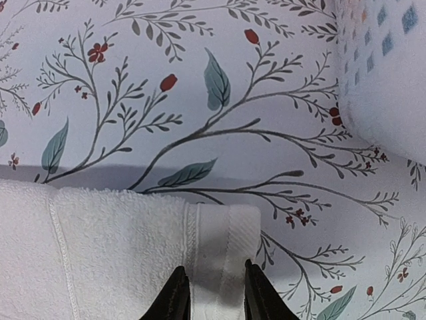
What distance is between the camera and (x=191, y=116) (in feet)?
0.352

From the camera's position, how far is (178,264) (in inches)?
3.74

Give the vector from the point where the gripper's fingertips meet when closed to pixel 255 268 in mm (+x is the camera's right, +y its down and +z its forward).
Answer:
(16, -7, -8)

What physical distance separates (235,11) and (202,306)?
158 millimetres

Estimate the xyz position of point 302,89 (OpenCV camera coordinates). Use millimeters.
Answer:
(46, -35, 108)

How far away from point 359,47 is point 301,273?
0.372ft

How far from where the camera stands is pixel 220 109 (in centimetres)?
10.7

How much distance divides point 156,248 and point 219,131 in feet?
0.203

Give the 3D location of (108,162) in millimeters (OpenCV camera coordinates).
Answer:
(-54, 2, 107)

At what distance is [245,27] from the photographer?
0.353 ft

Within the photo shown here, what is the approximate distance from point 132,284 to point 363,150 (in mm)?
142

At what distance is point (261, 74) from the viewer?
0.108m

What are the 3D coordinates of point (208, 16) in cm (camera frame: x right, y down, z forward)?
(-0.3, -7.7, 10.7)

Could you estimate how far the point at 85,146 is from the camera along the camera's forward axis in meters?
0.106

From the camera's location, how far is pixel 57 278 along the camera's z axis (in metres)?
0.099

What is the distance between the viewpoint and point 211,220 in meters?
0.094

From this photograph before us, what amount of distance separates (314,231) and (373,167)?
0.051 meters

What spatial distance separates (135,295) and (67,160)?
3.13 inches

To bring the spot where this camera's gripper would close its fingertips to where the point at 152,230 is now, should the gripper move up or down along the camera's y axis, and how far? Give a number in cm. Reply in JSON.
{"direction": "up", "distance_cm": 2.1}

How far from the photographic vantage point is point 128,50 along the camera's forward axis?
0.107 m

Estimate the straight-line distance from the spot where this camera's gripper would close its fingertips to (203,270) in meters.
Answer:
0.007

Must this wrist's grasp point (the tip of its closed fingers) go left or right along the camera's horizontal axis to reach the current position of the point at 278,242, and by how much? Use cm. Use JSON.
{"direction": "right", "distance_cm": 3.2}
